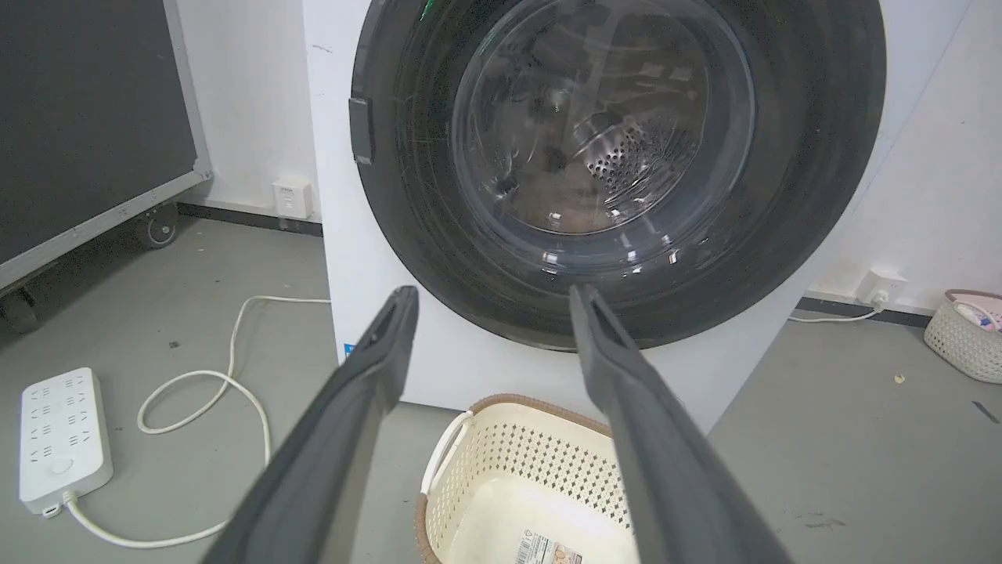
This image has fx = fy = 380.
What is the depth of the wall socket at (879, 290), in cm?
106.6
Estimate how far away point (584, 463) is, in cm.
53.4
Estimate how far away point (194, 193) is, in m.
1.121
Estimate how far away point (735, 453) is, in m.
0.671
